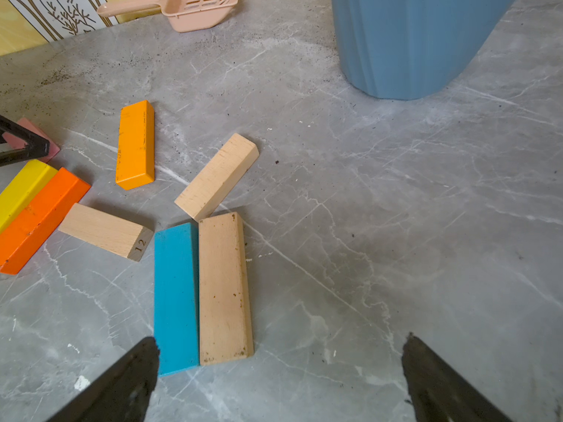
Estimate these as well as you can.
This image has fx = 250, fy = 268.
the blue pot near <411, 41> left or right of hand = right
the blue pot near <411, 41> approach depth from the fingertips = 0.13 m
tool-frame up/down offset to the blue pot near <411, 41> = up: 0.11 m
